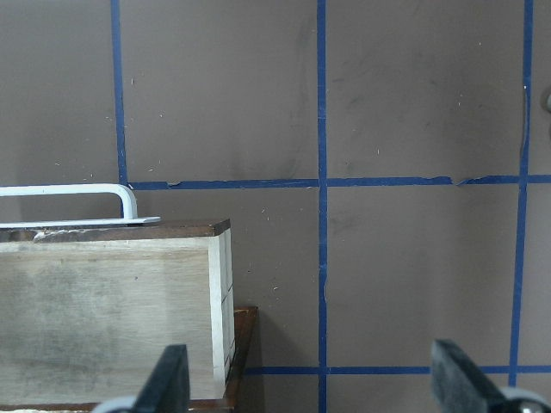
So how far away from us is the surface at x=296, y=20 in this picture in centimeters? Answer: 45.8 cm, roughly.
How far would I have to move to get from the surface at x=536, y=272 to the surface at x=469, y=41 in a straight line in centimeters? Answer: Best guess: 28.5 cm.
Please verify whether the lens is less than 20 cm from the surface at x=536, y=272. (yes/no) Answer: No
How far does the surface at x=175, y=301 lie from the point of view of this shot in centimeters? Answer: About 36.7 cm.
